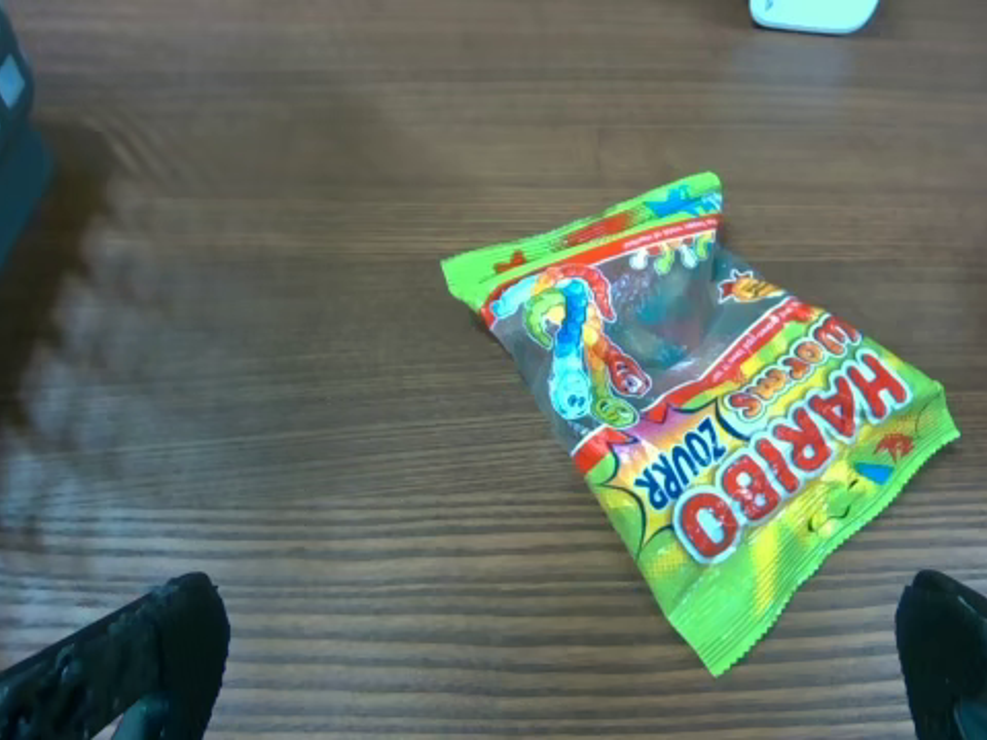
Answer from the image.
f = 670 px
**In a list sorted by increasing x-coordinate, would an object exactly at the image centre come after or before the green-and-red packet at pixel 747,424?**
before

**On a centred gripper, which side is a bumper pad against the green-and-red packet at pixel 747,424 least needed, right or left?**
left

